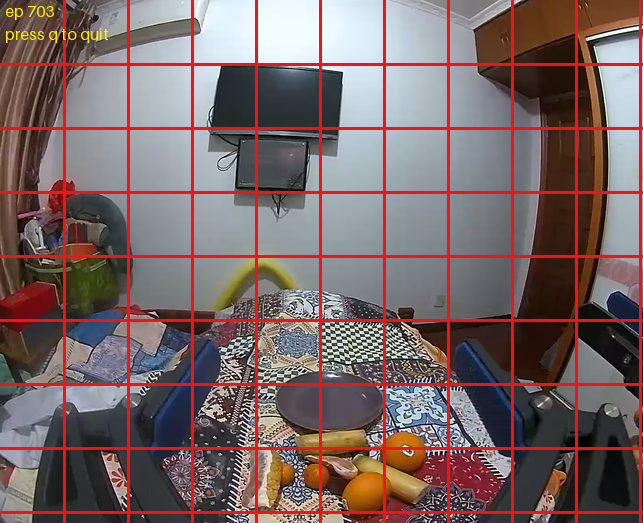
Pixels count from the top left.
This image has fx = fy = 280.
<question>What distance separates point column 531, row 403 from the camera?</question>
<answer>0.2 ft.</answer>
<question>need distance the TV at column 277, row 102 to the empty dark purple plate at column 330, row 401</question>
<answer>4.8 ft.</answer>
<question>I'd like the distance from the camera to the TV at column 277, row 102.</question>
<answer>4.5 ft.</answer>
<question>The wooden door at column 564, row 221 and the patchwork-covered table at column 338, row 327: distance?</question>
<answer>6.3 ft.</answer>
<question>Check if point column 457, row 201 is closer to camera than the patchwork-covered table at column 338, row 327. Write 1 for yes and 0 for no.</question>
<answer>0</answer>
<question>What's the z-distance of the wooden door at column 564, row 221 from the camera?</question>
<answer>4.9 ft.</answer>
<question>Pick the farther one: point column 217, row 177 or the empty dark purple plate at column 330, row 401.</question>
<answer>Point column 217, row 177.</answer>
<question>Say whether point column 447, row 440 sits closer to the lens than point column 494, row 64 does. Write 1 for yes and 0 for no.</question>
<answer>1</answer>
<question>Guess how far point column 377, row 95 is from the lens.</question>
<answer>5.0 ft.</answer>
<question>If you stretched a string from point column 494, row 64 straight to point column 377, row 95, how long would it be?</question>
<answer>3.0 ft.</answer>
